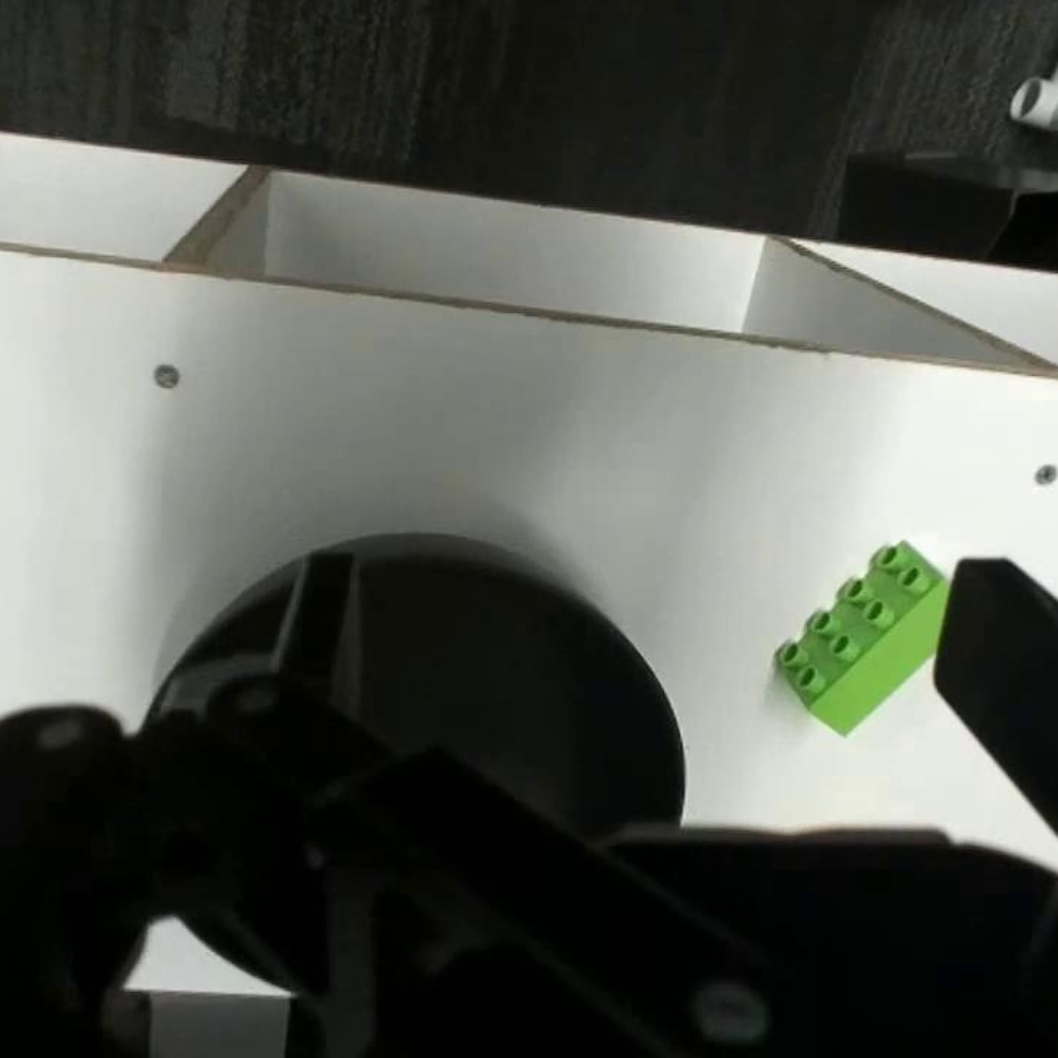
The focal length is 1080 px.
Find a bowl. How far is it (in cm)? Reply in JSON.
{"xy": [532, 663], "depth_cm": 35.1}
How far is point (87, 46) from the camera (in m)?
1.114
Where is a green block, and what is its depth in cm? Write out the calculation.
Position in the image: (863, 634)
Edges: (804, 702), (938, 568)
Size in pixels = √((938 − 804)² + (702 − 568)²) = 190 px
Actual size ≈ 7.2 cm
Distance from the camera = focal length × actual size ÷ size in pixels = 1080 × 7.2 ÷ 190 = 40.9 cm
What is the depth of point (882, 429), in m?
0.398
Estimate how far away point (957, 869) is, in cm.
9.3
